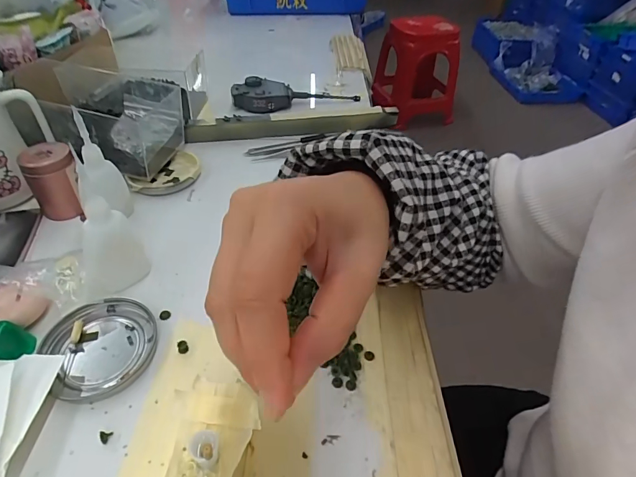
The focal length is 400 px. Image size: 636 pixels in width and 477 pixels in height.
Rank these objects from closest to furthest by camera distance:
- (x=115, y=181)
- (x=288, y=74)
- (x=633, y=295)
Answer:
(x=633, y=295) → (x=115, y=181) → (x=288, y=74)

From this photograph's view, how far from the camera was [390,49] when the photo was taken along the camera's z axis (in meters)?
2.27

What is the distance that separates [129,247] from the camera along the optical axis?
314 millimetres

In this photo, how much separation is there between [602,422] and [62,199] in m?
0.44

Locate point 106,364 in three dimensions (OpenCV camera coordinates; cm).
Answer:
(-14.9, 8.8, 27.9)

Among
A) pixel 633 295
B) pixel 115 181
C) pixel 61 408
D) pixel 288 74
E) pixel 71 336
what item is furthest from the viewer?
pixel 288 74

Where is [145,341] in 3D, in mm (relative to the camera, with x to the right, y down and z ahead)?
(-128, 75, 294)

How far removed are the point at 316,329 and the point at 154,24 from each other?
90.8 cm

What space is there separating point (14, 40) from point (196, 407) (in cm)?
53.0

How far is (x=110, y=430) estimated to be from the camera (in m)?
0.25

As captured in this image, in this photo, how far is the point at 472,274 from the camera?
0.34m

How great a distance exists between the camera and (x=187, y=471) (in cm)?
20.7

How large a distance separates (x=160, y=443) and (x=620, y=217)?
0.30m

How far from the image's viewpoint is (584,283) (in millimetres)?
260

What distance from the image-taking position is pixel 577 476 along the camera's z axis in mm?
230

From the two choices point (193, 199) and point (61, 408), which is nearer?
point (61, 408)

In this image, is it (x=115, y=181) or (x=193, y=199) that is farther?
(x=193, y=199)

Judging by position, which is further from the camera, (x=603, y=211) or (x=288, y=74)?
(x=288, y=74)

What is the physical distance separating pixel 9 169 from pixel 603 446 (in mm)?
503

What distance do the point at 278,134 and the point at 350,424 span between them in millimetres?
370

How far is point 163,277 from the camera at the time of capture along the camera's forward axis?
338mm

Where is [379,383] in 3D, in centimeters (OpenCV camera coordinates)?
(4.1, 9.8, 28.1)

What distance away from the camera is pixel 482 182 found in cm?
33.5
